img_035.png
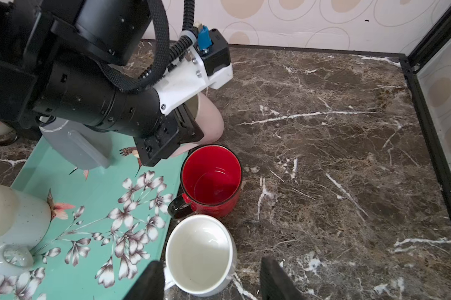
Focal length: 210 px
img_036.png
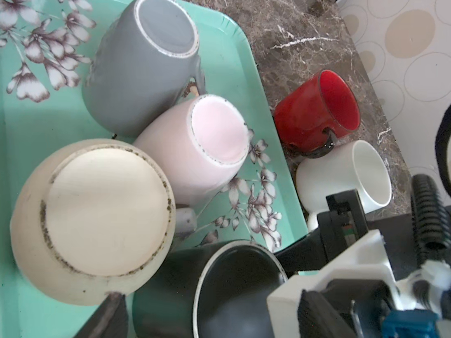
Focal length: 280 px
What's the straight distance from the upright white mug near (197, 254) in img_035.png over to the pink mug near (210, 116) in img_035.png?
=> roughly 19.5 cm
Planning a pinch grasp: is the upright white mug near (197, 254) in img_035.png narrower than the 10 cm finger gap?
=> Yep
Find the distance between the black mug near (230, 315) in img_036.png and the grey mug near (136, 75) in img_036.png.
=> The distance is about 16.2 cm.
